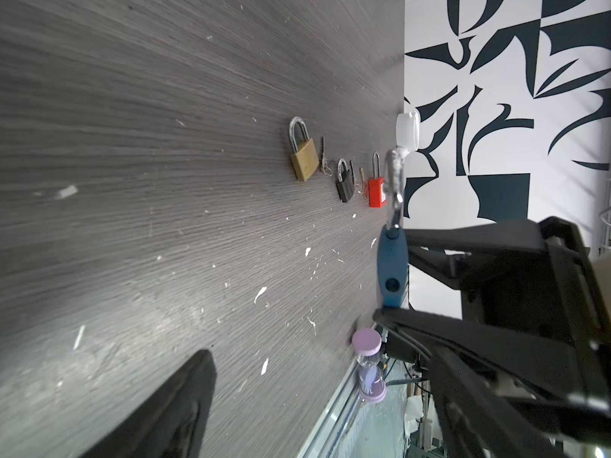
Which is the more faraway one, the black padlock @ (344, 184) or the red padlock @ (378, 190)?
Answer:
The red padlock
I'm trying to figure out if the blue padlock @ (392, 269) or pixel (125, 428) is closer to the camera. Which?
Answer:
Pixel (125, 428)
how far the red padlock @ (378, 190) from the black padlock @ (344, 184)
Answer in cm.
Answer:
12.8 centimetres
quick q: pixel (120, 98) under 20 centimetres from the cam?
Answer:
Yes
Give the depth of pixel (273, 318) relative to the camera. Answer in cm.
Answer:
22.8 centimetres
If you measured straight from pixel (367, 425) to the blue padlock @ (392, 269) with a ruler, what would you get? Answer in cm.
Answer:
47.2 centimetres
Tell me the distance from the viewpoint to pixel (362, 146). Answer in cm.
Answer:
40.0 centimetres
